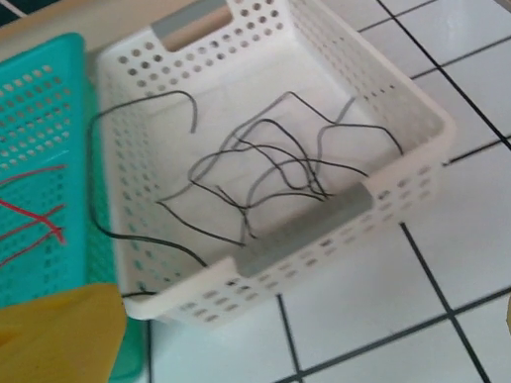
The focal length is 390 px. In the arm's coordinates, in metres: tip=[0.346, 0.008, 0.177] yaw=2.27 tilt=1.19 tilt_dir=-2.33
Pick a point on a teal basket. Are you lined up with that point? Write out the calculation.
Teal basket: pixel (42, 92)
Spot straight below the gripper: below the picture
Gap right in the picture ≈ -0.308 m
Gap up in the picture ≈ 0.280 m
Picture right, in the arm's axes = (cos(yaw), sin(yaw)) = (cos(2.27), sin(2.27)) = (-0.644, 0.765)
Picture up, in the arm's axes = (-sin(yaw), cos(yaw)) = (-0.765, -0.644)
Move = gap right × picture right + gap up × picture up = -0.308 × (-0.644, 0.765) + 0.280 × (-0.765, -0.644) = (-0.016, -0.416) m
Target = tip + move = (0.346, 0.008) + (-0.016, -0.416) = (0.330, -0.408) m
Distance to move = √((-0.016)² + (-0.416)²) = 0.416 m
Lined up (within 0.02 m)? 0.416 ≥ 0.02, so no
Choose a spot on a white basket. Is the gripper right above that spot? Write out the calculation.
White basket: pixel (283, 43)
Spot straight below the gripper: below the picture
Gap right in the picture ≈ -0.070 m
Gap up in the picture ≈ 0.354 m
Picture right, in the arm's axes = (cos(yaw), sin(yaw)) = (cos(2.27), sin(2.27)) = (-0.644, 0.765)
Picture up, in the arm's axes = (-sin(yaw), cos(yaw)) = (-0.765, -0.644)
Move = gap right × picture right + gap up × picture up = -0.070 × (-0.644, 0.765) + 0.354 × (-0.765, -0.644) = (-0.226, -0.282) m
Target = tip + move = (0.346, 0.008) + (-0.226, -0.282) = (0.120, -0.274) m
Distance to move = √((-0.226)² + (-0.282)²) = 0.361 m
Lined up (within 0.02 m)? 0.361 ≥ 0.02, so no
